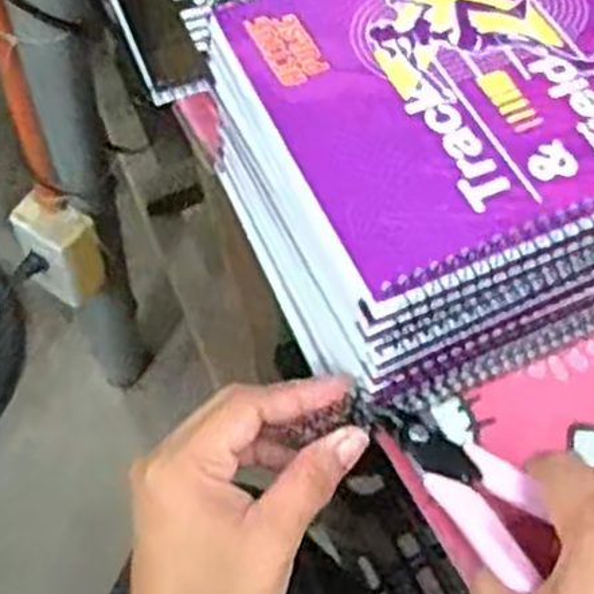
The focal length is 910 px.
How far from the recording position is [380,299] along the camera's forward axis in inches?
12.14

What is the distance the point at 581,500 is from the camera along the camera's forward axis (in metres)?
0.322

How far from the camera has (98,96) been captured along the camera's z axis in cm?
81.0

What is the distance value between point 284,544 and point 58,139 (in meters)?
0.585

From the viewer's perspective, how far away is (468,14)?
1.222 feet

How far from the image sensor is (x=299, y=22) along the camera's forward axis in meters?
0.365

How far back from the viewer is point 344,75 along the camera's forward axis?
355mm

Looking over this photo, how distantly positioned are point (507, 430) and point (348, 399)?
0.275 feet

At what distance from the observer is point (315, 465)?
0.355 meters

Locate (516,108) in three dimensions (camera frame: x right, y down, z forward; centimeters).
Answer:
(8.6, -7.4, 34.9)

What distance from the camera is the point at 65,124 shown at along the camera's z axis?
2.694 feet

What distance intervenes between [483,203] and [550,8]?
11.0 centimetres

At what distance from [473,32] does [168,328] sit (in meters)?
0.970

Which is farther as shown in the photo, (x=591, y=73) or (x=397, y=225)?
(x=591, y=73)

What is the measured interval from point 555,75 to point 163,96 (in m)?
0.217

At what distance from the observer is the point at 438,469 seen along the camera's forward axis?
35.8cm

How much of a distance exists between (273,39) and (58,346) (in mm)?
1006

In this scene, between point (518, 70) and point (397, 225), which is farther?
point (518, 70)

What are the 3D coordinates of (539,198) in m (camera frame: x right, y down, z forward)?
(0.088, -0.036, 0.328)

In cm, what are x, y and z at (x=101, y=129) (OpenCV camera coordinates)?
(-18.5, -15.9, 84.6)
